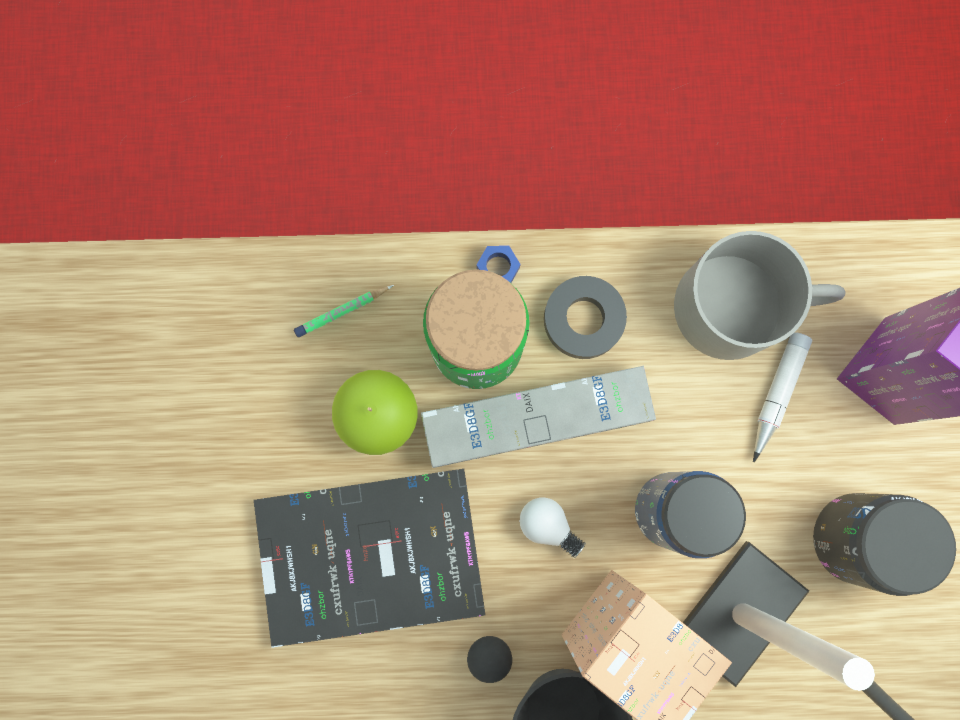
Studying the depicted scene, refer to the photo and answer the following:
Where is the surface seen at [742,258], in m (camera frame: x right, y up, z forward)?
(0.224, 0.087, 0.882)

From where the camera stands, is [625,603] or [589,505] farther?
[589,505]

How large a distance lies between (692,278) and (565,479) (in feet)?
0.647

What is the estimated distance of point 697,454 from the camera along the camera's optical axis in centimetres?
86.7

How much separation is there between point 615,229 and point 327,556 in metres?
0.367

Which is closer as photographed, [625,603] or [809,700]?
[625,603]

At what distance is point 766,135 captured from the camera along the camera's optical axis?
1665mm

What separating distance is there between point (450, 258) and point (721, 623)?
37.6 cm

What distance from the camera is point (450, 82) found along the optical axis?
1.676m

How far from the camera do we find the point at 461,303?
741 mm

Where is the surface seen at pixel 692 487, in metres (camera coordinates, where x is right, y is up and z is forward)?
(0.151, -0.090, 0.733)

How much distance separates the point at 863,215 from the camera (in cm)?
164.9

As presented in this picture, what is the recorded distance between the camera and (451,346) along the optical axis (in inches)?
29.04

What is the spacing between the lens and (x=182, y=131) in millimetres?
1667

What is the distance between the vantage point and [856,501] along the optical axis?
80.3cm

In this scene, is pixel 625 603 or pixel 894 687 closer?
pixel 625 603

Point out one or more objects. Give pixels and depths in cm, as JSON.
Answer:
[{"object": "jar", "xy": [885, 543], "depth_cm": 75.0}, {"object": "book", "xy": [368, 558], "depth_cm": 84.6}]

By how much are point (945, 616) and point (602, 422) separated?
32.7 centimetres
